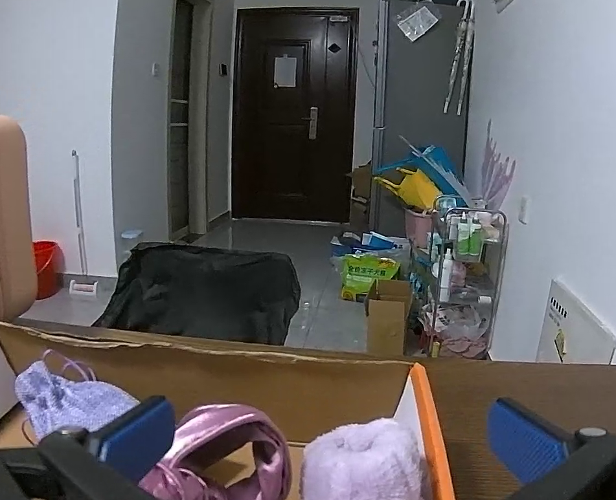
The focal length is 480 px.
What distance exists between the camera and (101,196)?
8.553 ft

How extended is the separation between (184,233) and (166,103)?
114.0cm

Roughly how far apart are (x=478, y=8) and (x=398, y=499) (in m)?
2.792

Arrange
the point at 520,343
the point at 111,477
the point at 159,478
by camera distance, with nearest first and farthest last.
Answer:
the point at 111,477, the point at 159,478, the point at 520,343

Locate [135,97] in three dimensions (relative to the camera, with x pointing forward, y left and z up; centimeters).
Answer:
(276.1, 107.0, 95.8)

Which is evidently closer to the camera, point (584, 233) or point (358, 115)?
point (584, 233)

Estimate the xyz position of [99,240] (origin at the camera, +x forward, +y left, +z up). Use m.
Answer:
(2.680, 1.238, 0.074)

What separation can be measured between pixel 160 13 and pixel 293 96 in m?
1.820

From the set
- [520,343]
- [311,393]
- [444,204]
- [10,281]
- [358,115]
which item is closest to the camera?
[311,393]

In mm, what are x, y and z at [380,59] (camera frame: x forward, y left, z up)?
(2664, -412, 1126)

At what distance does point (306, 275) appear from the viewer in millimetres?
3216

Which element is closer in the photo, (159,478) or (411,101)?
(159,478)

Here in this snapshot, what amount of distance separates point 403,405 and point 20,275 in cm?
40.8

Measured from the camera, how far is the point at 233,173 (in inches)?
187.10

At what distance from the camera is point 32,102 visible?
8.162 ft

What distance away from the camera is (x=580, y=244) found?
110.4 centimetres

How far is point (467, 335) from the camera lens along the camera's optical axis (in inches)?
74.96

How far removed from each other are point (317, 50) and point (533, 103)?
3224 mm

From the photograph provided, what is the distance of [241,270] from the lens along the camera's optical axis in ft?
3.805

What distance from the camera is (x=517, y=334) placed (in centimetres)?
154.9

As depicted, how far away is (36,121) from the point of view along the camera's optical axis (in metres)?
2.515

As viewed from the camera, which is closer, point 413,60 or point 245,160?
point 413,60

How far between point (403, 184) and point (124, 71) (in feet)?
5.696
